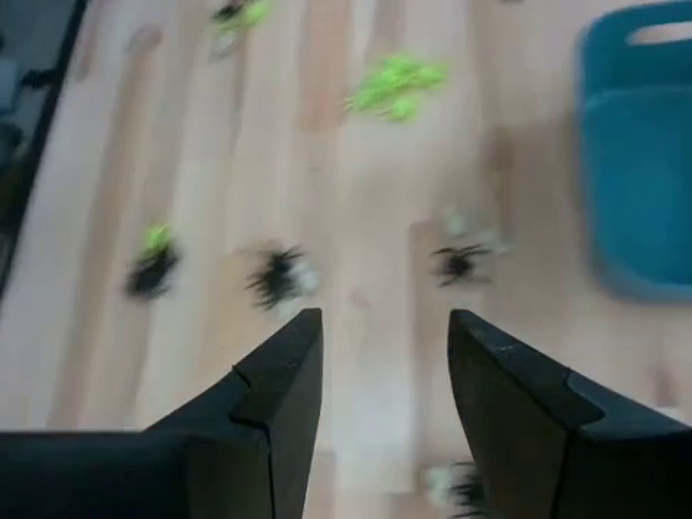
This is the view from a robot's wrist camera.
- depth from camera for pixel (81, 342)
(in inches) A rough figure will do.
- 13 in
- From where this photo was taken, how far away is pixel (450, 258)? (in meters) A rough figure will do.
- 0.28 m
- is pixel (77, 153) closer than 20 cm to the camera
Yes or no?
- No
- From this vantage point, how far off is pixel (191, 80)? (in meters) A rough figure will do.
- 0.39 m
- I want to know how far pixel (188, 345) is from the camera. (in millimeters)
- 308 mm
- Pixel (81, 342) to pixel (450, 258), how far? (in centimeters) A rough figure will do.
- 26 cm
